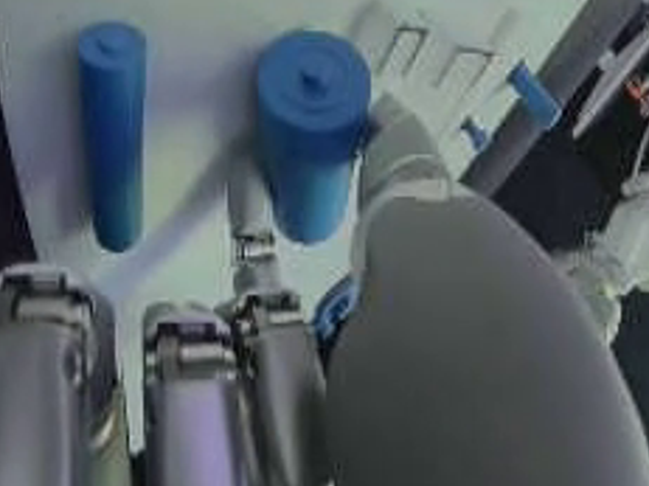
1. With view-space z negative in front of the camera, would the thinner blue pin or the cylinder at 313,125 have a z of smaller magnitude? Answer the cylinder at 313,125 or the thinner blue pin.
the thinner blue pin
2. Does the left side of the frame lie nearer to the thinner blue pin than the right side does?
yes
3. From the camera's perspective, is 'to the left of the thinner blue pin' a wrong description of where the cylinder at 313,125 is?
yes
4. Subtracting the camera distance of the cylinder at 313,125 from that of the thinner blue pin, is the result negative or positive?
negative
